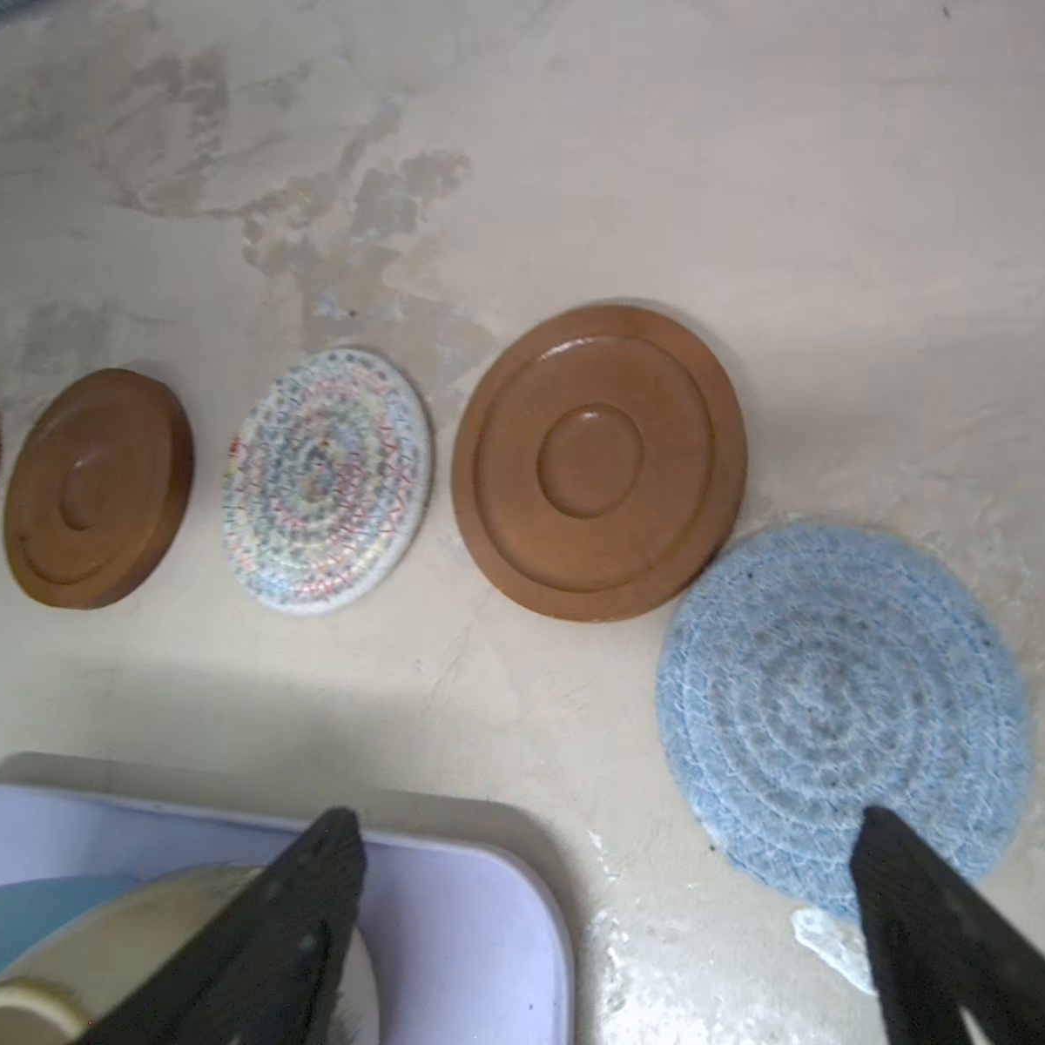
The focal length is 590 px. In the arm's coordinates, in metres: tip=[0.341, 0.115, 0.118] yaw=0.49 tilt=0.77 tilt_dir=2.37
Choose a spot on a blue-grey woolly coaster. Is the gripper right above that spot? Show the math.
Blue-grey woolly coaster: at (840, 687)
Spot straight below the gripper: (701, 769)
Error right in the picture ≈ 0.044 m
Error up in the picture ≈ 0.024 m
Picture right, in the arm's axes = (cos(yaw), sin(yaw)) = (cos(0.49), sin(0.49)) = (0.882, 0.471)
Picture up, in the arm's axes = (-sin(yaw), cos(yaw)) = (-0.471, 0.882)
Move = error right · picture right + error up · picture up = 0.044 · (0.882, 0.471) + 0.024 · (-0.471, 0.882) = (0.028, 0.042) m
New position = tip + move = (0.341, 0.115) + (0.028, 0.042) = (0.369, 0.157) m
Length of the move = √(0.028² + 0.042²) = 0.050 m
Lined up (within 0.02 m)? 0.050 ≥ 0.02, so no
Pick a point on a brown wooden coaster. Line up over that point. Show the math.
Brown wooden coaster: at (603, 426)
Spot straight below the gripper: (701, 769)
Error right in the picture ≈ -0.031 m
Error up in the picture ≈ 0.110 m
Picture right, in the arm's axes = (cos(yaw), sin(yaw)) = (cos(0.49), sin(0.49)) = (0.882, 0.471)
Picture up, in the arm's axes = (-sin(yaw), cos(yaw)) = (-0.471, 0.882)
Move = error right · picture right + error up · picture up = -0.031 · (0.882, 0.471) + 0.110 · (-0.471, 0.882) = (-0.079, 0.082) m
New position = tip + move = (0.341, 0.115) + (-0.079, 0.082) = (0.262, 0.197) m
Length of the move = √((-0.079)² + 0.082²) = 0.114 m
Lined up already (within 0.02 m)? 0.114 ≥ 0.02, so no
